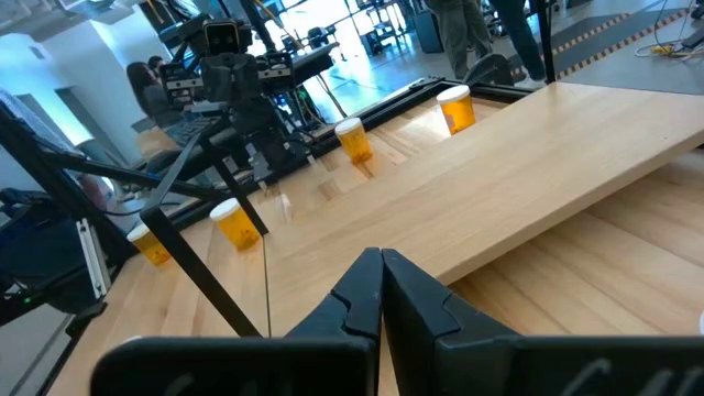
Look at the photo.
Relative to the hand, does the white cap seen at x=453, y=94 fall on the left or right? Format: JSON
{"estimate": "right"}

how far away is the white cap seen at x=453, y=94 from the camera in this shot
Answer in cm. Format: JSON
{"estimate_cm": 50.0}

